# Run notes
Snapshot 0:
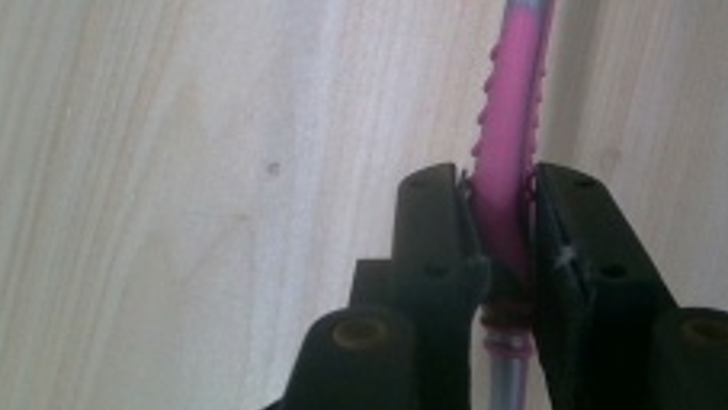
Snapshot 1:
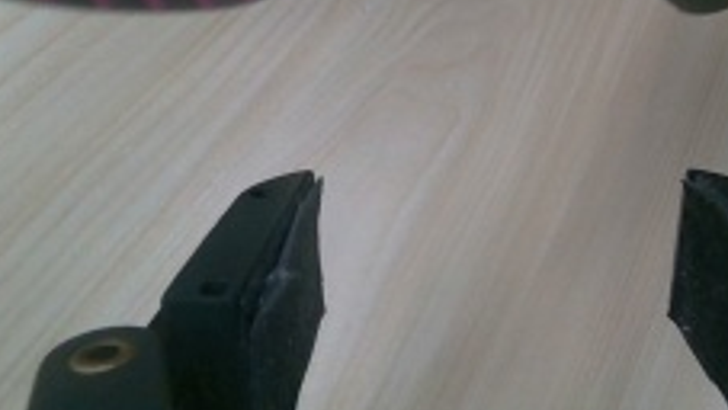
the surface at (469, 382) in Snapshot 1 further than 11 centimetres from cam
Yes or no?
yes
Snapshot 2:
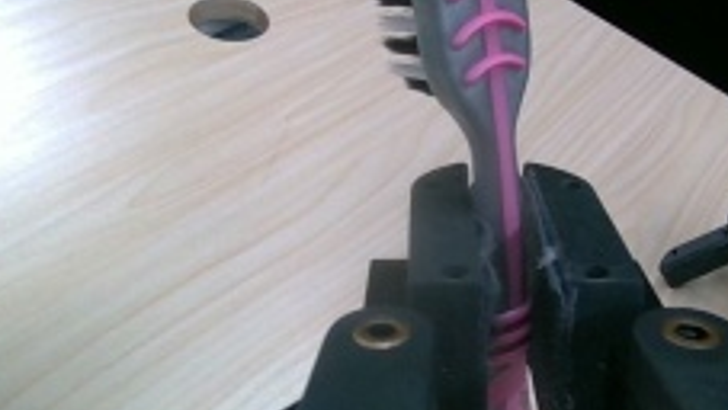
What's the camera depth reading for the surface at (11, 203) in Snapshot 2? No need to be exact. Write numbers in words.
thirty-two centimetres
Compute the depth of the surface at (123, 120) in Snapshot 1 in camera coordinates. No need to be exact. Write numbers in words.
twenty-two centimetres
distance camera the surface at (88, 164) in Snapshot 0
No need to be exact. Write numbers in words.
nineteen centimetres
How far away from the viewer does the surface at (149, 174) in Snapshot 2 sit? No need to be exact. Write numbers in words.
thirty-five centimetres
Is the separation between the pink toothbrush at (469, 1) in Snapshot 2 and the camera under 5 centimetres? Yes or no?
no
